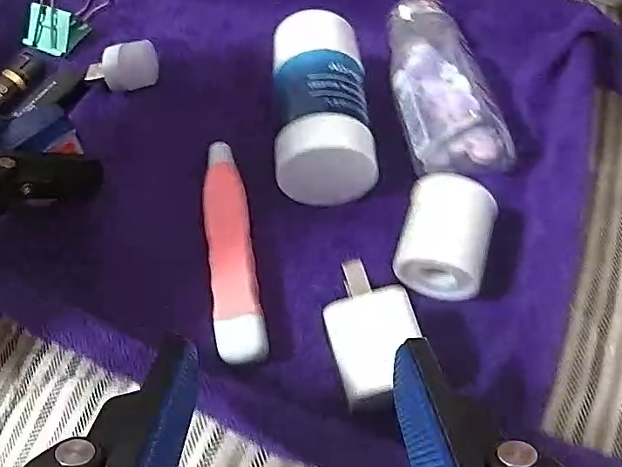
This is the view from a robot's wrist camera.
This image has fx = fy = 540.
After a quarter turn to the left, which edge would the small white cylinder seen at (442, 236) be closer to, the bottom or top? top
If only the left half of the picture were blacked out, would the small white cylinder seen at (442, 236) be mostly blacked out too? no
